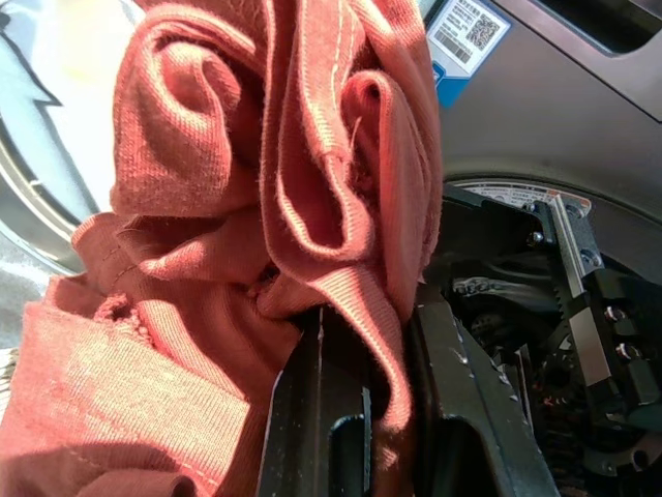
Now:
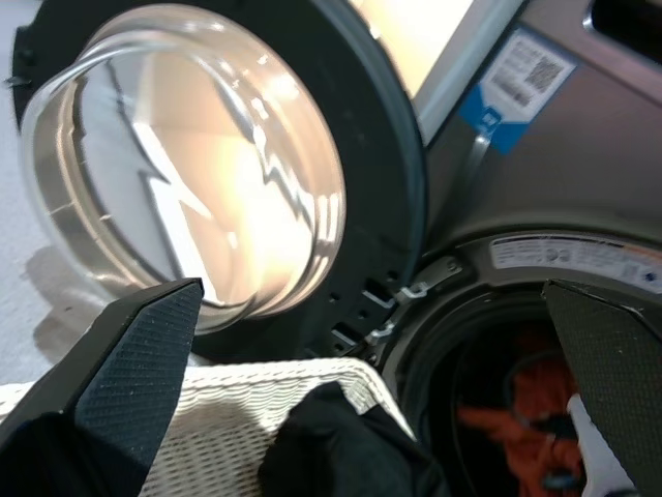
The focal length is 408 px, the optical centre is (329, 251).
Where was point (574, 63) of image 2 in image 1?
[510, 22]
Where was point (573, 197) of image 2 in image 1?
[506, 148]
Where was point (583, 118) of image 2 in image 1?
[516, 75]
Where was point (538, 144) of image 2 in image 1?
[477, 99]
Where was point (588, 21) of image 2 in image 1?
out of view
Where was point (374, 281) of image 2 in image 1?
hidden
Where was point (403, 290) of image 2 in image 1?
hidden
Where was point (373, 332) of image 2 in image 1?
hidden
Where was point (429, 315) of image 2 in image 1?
hidden
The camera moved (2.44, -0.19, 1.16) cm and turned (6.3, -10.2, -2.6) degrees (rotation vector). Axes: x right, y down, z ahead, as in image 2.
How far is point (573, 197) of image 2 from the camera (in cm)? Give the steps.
Same point in image 1: (506, 148)
Lens distortion: small
Without the rotation = (506, 148) rotated by (-6.3, 10.2, 2.6) degrees = (599, 197)
Parallax in x = 599 - 573 = 26 px
Pixels from centre = 599 - 329 = 270 px
Depth = (focal length * move right - pixels from centre * move ahead) / parallax = (408 * 2.44 - 270 * 1.16) / 26 = (995.52 - 313.2) / 26 = 682.32 / 26 = 26.2 cm
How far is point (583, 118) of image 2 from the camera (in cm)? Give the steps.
Same point in image 1: (516, 75)
Lens distortion: small
Without the rotation = (516, 75) rotated by (-6.3, 10.2, 2.6) degrees = (610, 121)
Parallax in x = 610 - 583 = 27 px
Pixels from centre = 610 - 329 = 281 px
Depth = (focal length * move right - pixels from centre * move ahead) / parallax = (408 * 2.44 - 281 * 1.16) / 27 = (995.52 - 325.96) / 27 = 669.56 / 27 = 24.8 cm
